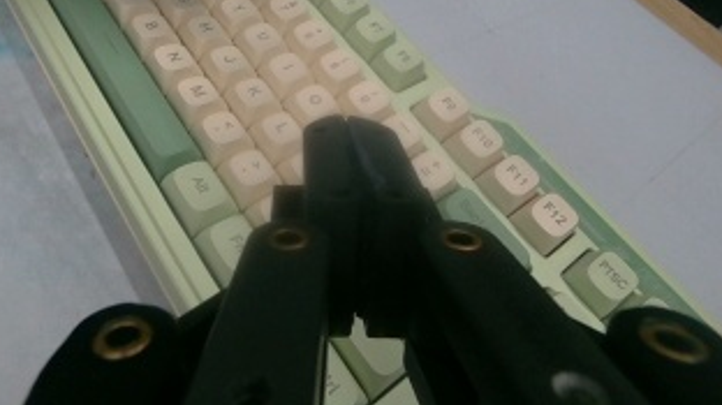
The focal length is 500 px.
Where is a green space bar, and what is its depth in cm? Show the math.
Pixel: (156, 133)
Edge pixels: (94, 76), (133, 51)
Size in pixels = sqrt((133 - 94)^2 + (76 - 51)^2) = 46 px
Physical size: about 1.7 cm
Distance = focal length * physical size / size in pixels = 500 * 1.7 / 46 = 18.5 cm
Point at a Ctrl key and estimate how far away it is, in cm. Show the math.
Pixel: (600, 278)
Edge pixels: (581, 299), (620, 259)
Size in pixels = sqrt((620 - 581)^2 + (299 - 259)^2) = 56 px
Physical size: about 1.9 cm
Distance = focal length * physical size / size in pixels = 500 * 1.9 / 56 = 17.0 cm
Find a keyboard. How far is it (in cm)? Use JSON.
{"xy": [202, 47], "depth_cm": 20.2}
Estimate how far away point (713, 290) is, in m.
0.227
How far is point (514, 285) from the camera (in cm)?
6.4
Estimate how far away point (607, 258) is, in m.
0.171
